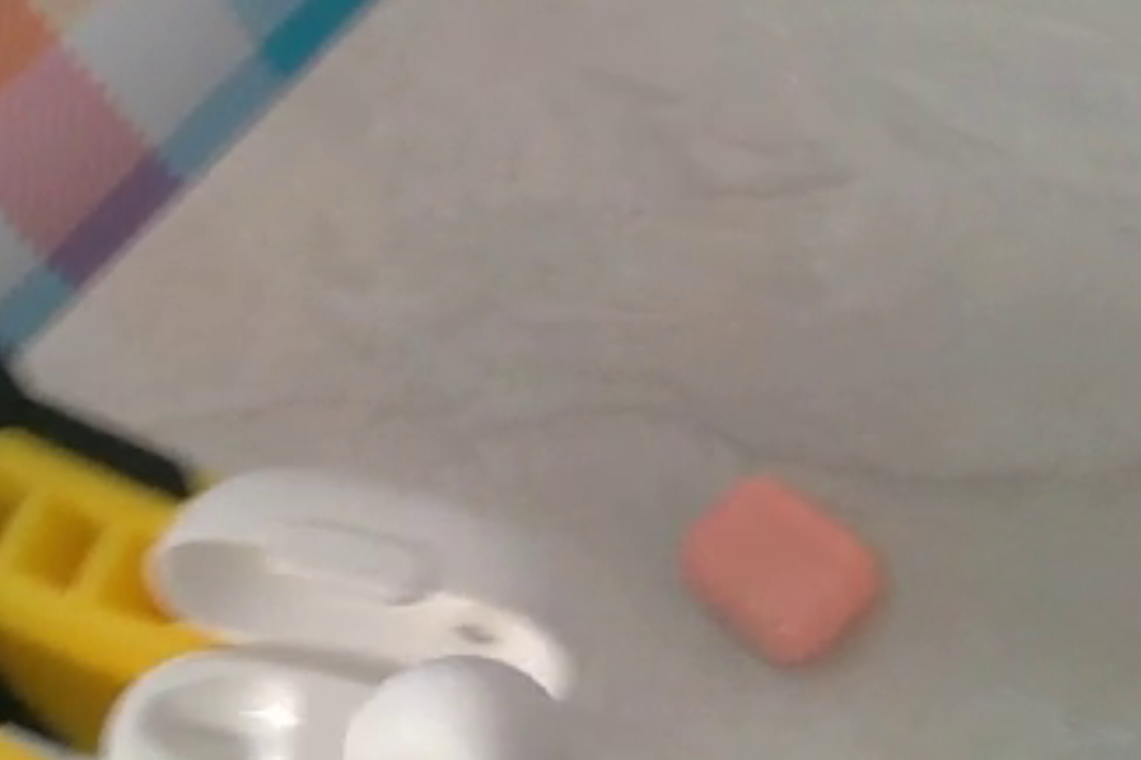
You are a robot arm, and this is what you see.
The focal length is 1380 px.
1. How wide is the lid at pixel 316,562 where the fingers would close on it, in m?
0.018 m
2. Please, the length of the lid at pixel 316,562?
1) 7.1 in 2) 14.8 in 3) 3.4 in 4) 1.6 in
4
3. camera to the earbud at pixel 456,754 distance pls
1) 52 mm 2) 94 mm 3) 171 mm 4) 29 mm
2
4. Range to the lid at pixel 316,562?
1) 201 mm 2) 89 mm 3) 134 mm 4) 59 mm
3
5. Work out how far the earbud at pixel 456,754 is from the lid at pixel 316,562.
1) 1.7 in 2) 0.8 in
1
